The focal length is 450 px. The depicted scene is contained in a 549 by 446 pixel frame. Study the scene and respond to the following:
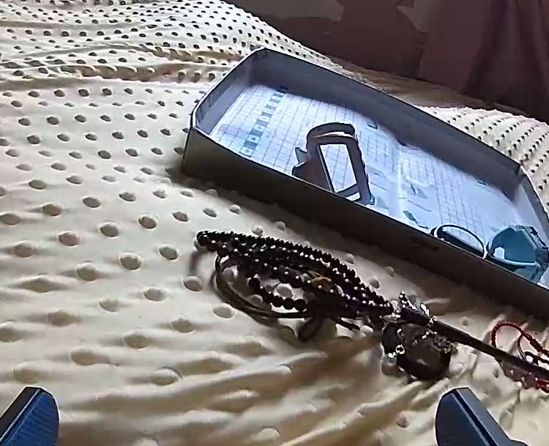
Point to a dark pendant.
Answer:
[415,349]

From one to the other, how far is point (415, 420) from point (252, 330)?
0.093m

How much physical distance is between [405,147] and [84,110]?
337 millimetres

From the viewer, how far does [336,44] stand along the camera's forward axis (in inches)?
46.21

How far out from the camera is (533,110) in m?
1.130

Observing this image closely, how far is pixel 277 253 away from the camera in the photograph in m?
0.239

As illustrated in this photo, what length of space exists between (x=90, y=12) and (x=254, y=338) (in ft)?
1.690

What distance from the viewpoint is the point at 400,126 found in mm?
504

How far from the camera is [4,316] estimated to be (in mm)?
146

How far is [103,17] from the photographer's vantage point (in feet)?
1.712

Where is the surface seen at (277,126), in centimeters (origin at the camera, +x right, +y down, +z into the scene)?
(0.3, -8.9, 40.7)

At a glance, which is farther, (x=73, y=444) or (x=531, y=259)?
(x=531, y=259)

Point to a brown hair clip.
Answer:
(334, 155)

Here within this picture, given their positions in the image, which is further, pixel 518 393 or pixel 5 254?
pixel 518 393

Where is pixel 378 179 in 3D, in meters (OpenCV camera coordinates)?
(0.094, -0.041, 0.401)

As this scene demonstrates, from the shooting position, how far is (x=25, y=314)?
0.497ft

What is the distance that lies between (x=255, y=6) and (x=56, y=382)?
120.5cm

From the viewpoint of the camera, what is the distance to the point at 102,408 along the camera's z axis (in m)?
0.135

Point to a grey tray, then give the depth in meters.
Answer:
(218, 159), 0.303 meters

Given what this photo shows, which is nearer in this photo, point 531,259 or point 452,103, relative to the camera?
point 531,259

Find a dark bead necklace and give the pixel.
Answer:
(283,276)

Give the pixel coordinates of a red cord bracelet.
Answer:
(525,349)
